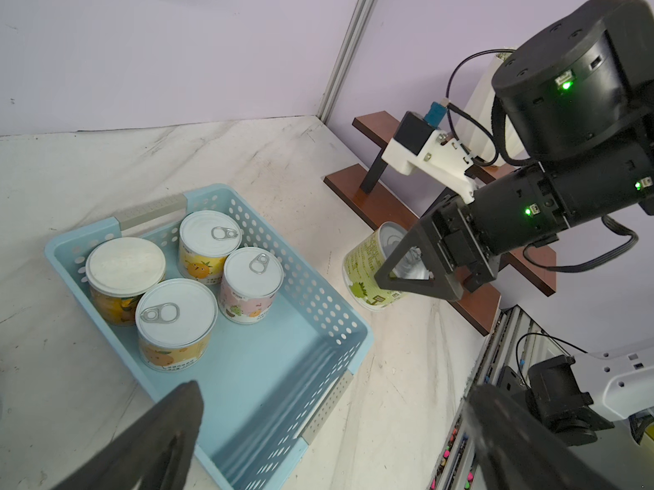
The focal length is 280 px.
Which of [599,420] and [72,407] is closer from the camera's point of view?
[72,407]

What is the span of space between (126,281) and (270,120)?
56.7cm

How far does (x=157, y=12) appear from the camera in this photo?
1.407 feet

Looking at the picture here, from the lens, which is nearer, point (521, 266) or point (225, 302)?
point (225, 302)

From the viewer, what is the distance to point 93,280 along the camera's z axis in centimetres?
27.9

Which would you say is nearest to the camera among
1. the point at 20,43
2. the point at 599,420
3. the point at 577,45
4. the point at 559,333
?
the point at 577,45

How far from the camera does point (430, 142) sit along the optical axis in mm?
242

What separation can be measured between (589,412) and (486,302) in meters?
0.299

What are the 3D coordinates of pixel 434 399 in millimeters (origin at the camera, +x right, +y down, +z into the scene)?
(168, 223, 433)

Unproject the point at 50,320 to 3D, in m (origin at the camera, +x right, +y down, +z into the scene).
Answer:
(-0.289, 0.074, 0.311)

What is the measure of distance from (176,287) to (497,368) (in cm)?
56.2

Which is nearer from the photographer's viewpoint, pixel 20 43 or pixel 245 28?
pixel 20 43

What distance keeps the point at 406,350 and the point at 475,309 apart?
0.221 metres

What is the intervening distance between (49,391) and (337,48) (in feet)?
2.655

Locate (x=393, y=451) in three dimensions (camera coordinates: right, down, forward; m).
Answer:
(0.087, 0.249, 0.364)

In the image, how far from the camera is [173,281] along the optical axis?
320mm

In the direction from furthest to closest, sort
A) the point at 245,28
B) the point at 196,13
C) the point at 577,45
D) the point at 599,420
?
1. the point at 245,28
2. the point at 196,13
3. the point at 599,420
4. the point at 577,45

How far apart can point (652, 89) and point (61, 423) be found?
0.496m

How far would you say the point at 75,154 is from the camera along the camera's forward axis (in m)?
0.446

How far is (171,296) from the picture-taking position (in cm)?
31.1

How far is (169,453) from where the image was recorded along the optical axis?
83 mm

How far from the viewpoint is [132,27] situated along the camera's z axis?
422mm

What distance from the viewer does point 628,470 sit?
493mm
